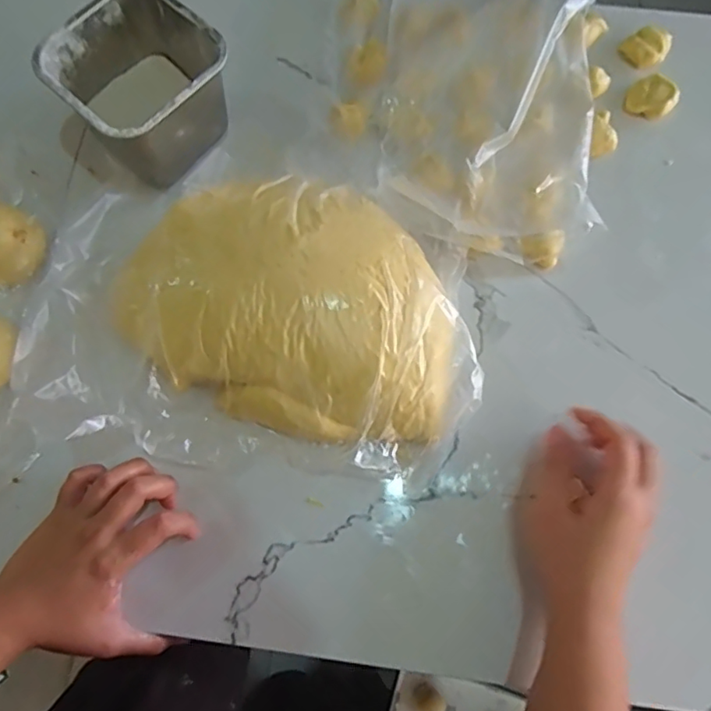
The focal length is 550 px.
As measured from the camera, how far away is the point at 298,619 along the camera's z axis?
382 mm

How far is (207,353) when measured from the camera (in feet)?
1.241

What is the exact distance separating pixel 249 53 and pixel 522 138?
25.2cm

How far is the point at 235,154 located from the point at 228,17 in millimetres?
163

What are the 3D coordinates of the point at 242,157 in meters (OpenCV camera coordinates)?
(-0.094, -0.164, 0.442)

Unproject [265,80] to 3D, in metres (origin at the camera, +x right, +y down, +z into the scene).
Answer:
(-0.081, -0.245, 0.477)

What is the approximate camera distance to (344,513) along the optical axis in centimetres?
40.1

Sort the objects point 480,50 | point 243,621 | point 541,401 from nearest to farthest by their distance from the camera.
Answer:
point 243,621 < point 541,401 < point 480,50

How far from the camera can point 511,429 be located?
0.419 metres

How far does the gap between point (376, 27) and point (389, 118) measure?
0.328 feet

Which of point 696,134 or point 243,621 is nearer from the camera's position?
point 243,621

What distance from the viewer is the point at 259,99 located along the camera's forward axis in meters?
0.469

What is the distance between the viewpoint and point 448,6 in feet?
1.604

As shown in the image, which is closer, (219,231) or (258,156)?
(219,231)

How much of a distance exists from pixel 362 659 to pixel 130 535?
179 millimetres

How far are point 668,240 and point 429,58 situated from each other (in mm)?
254

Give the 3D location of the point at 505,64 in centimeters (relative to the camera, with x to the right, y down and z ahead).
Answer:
(12.8, -25.0, 47.5)

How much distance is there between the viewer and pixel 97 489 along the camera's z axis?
14.25 inches

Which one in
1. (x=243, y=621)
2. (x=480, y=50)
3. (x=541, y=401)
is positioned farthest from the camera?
(x=480, y=50)

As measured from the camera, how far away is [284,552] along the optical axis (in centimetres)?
39.1

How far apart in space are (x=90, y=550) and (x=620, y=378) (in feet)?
1.311

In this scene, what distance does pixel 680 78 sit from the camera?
19.85 inches
